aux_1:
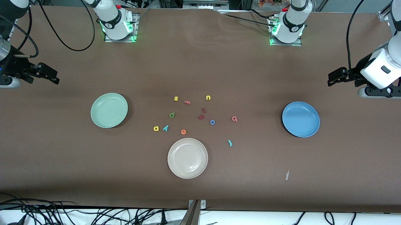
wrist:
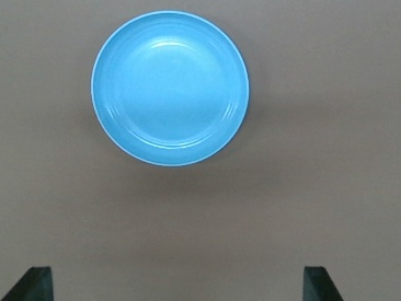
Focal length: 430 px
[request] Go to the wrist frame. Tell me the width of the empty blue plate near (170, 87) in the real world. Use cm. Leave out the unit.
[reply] 19.8
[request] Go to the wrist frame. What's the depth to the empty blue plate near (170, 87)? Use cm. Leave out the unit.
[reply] 54.6
